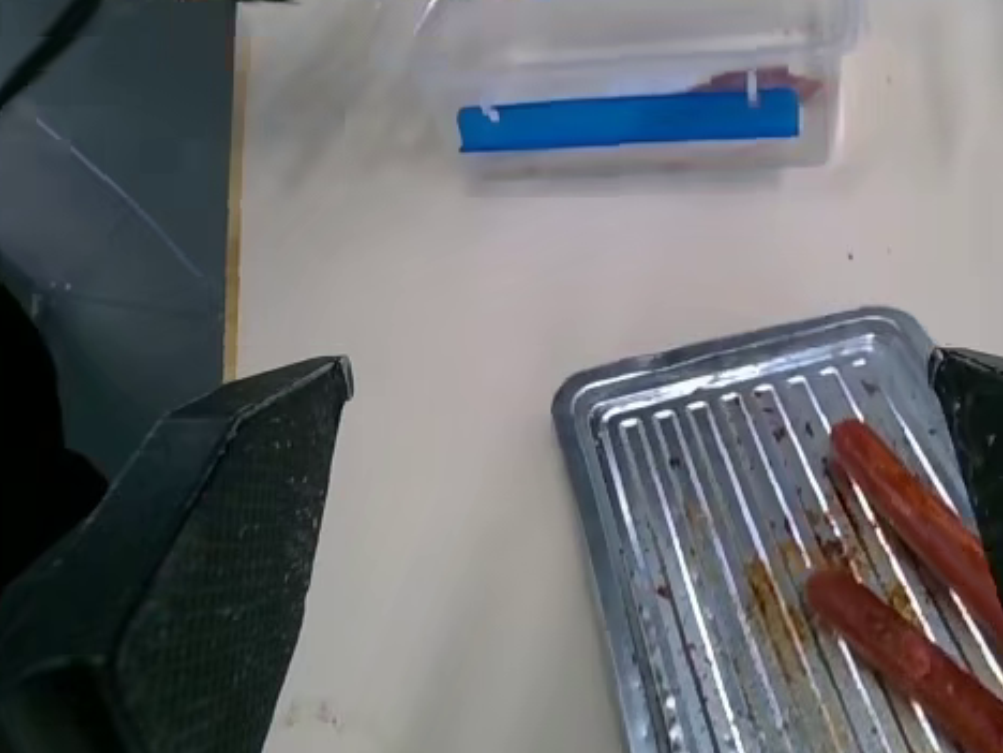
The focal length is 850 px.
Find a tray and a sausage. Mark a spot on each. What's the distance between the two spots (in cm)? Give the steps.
Tray: at (693, 445), depth ≈ 28.8 cm
Sausage: at (993, 734), depth ≈ 20.8 cm
Offset across the image ≈ 9.0 cm
Depth offset = 28.8 - 20.8 = 8.0 cm
Straight-line distance = sqrt(offset across the image^2 + depth offset^2) = sqrt(9.0^2 + 8.0^2) = 12.0 cm
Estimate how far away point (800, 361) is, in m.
0.306
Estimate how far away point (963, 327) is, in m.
0.307
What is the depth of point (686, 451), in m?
0.286
